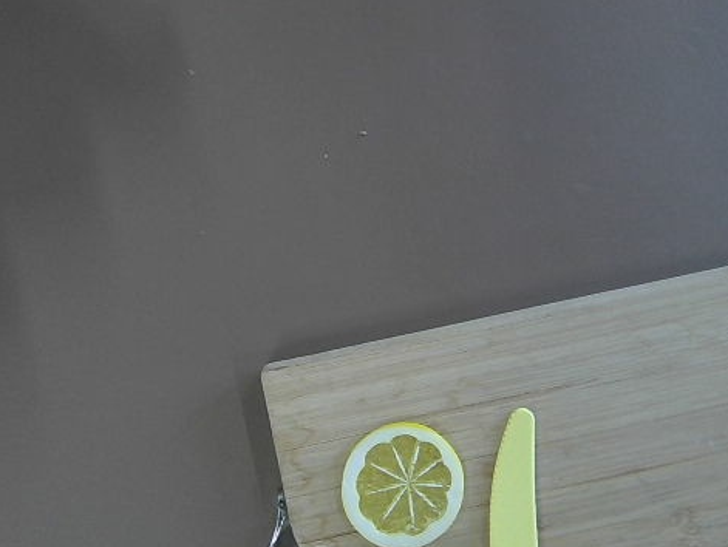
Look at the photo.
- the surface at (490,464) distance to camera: 34.9cm
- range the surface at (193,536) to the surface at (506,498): 15.4cm
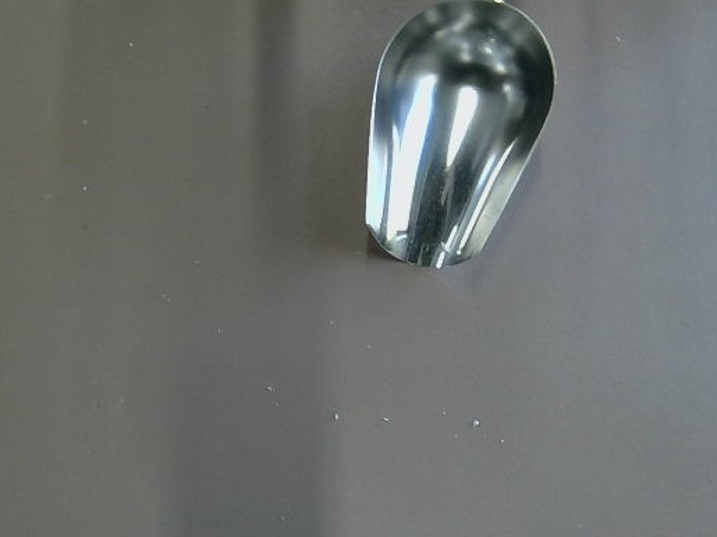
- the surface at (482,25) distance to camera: 35.4cm
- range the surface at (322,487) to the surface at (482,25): 27.4cm
